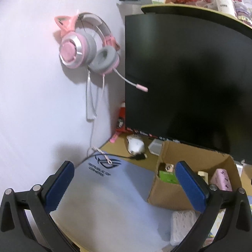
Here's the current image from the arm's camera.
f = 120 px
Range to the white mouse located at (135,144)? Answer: Around 43.0 cm
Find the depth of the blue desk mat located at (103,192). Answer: Around 28.0 cm
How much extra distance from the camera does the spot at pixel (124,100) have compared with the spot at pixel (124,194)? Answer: Around 31.4 cm
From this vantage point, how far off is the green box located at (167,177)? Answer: Around 26.6 cm
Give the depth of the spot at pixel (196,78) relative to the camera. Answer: Around 23.0 cm
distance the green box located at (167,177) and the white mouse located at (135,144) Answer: Around 18.8 cm
